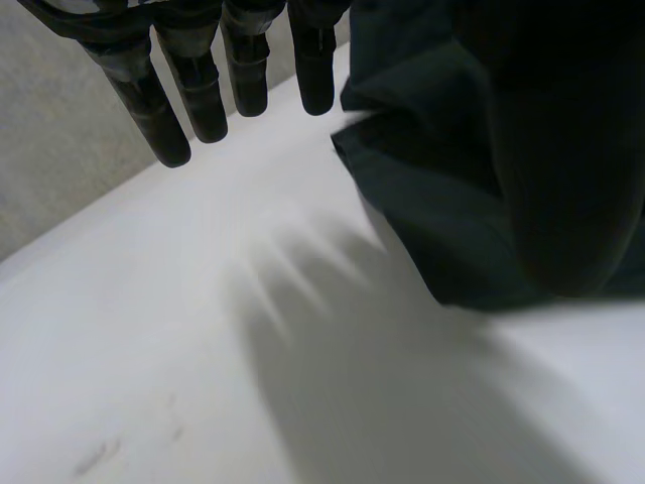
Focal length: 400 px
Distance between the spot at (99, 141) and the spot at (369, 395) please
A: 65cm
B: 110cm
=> A: 65cm
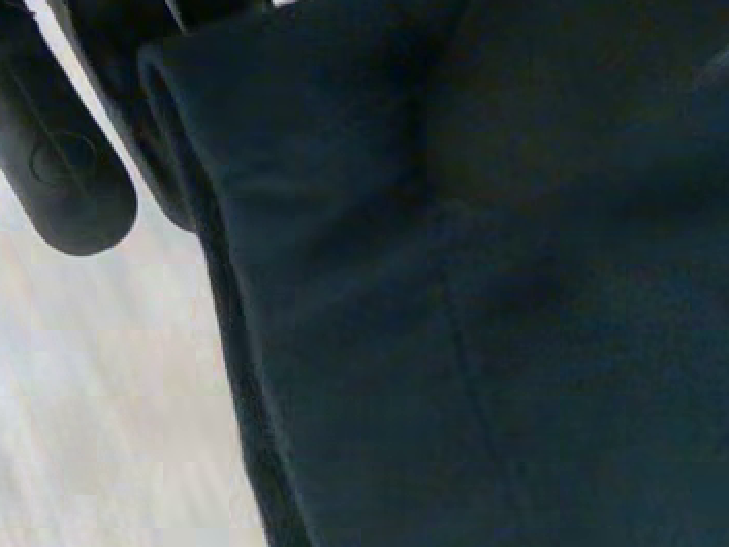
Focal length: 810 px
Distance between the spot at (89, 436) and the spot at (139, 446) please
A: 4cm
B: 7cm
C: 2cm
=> A: 4cm
